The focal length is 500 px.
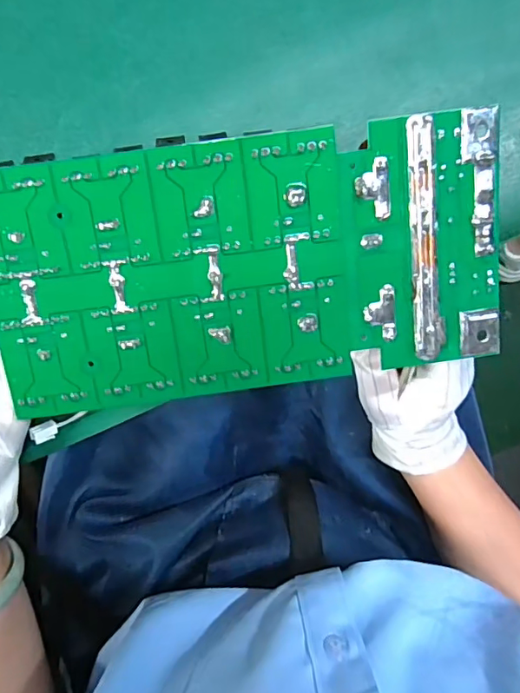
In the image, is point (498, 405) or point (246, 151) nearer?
point (246, 151)

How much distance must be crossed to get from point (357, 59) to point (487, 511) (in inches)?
12.77

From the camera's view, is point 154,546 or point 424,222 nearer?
point 424,222

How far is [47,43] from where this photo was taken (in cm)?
28.1

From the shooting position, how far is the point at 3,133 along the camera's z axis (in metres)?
0.285

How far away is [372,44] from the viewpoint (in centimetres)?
30.1

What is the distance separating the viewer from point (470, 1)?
30.2 cm

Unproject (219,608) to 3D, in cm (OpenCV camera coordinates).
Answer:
(-2.6, 16.4, 32.4)

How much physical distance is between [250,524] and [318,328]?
204mm

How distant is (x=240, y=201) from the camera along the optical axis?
24.3 cm

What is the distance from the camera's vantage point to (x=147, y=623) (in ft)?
1.005

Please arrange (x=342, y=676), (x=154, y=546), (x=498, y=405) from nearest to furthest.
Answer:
1. (x=342, y=676)
2. (x=154, y=546)
3. (x=498, y=405)

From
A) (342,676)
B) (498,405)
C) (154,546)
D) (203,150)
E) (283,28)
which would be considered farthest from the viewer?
(498,405)

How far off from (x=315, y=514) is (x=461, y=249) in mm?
234

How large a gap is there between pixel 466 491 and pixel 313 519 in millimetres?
113

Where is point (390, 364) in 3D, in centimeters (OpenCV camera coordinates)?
(7.1, 0.9, 27.6)

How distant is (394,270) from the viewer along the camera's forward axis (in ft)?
0.861

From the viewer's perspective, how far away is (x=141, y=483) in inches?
15.53

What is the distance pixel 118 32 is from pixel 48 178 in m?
0.122

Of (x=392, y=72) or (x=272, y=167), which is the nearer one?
(x=272, y=167)

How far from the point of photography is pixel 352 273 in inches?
10.23

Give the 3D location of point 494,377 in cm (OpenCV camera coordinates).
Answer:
(51.4, 6.5, 112.6)

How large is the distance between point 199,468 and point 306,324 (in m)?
0.184
